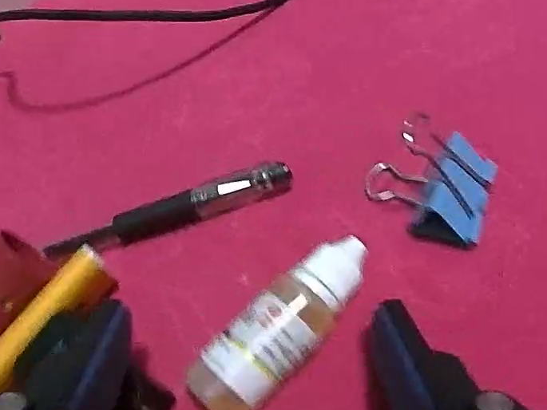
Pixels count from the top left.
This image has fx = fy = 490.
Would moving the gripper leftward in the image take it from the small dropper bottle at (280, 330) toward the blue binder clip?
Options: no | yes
no

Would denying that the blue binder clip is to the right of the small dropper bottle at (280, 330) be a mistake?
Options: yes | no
yes

